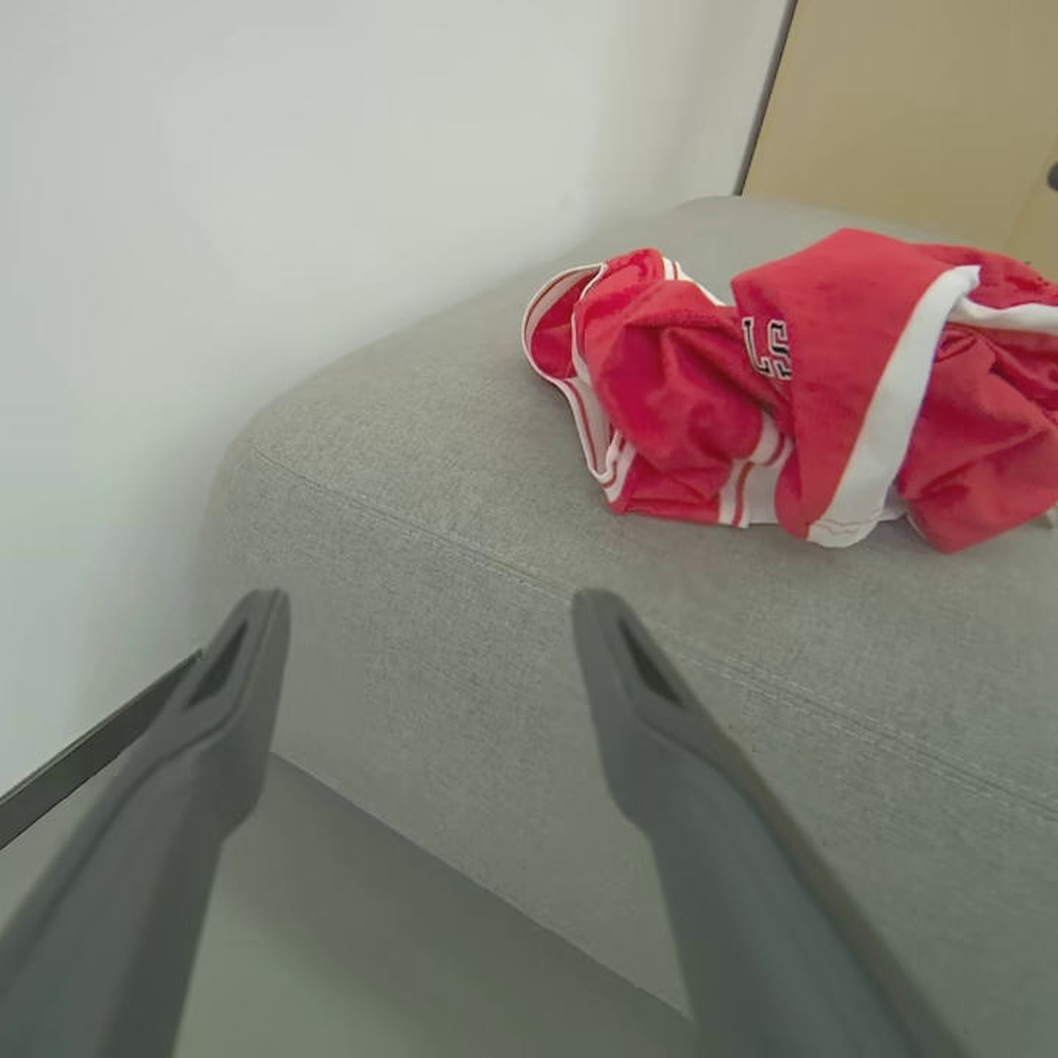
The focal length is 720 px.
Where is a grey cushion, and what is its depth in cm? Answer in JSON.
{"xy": [952, 692], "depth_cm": 30.3}
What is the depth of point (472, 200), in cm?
81.4
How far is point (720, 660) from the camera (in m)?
0.328
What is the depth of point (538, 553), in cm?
37.0
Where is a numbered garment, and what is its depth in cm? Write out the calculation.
Position in the image: (848, 401)
Opposite edges: (795, 535), (828, 237)
Span in pixels = sqrt((828 - 795)**2 + (535 - 237)**2) = 300 px
Physical span ~ 13.0 cm
Distance from the camera = focal length * physical span / span in pixels = 720 * 13.0 / 300 = 31.2 cm
